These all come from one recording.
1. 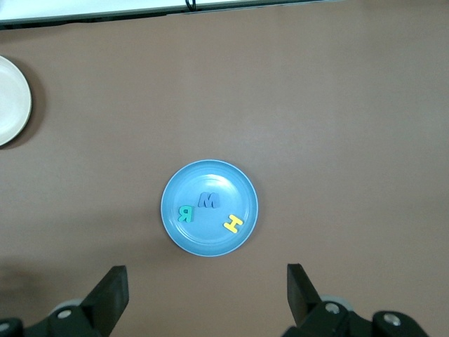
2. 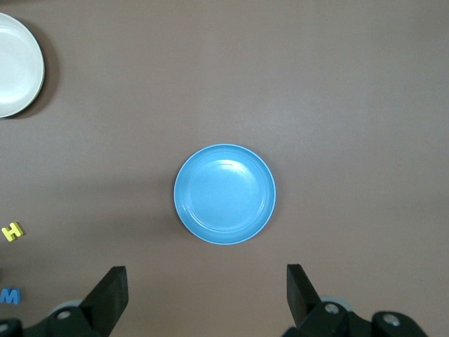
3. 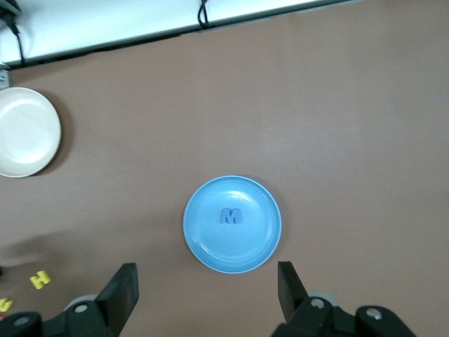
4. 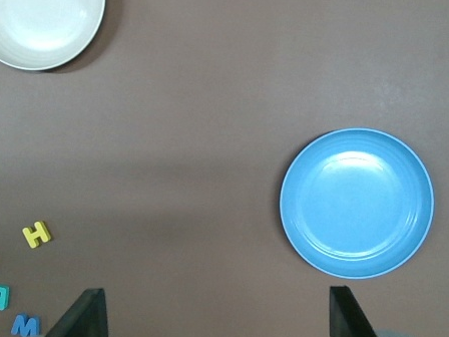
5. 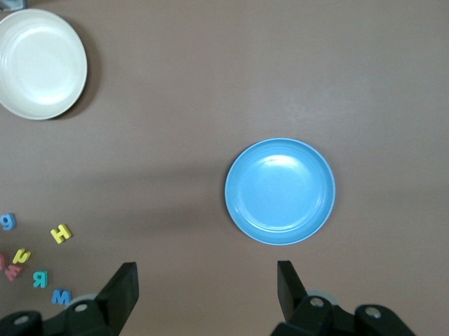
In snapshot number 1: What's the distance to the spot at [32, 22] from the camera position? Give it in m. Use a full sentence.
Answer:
The distance between the lens and the spot at [32, 22] is 0.579m.
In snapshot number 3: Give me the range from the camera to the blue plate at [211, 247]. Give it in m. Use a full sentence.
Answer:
The distance from the camera to the blue plate at [211, 247] comes out to 0.564m.
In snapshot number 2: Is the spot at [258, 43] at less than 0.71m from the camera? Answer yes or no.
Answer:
Yes.
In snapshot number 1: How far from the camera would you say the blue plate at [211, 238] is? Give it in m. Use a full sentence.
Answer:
The blue plate at [211, 238] sits 0.566m from the camera.
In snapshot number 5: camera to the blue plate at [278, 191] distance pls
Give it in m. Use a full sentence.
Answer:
The blue plate at [278, 191] sits 0.508m from the camera.
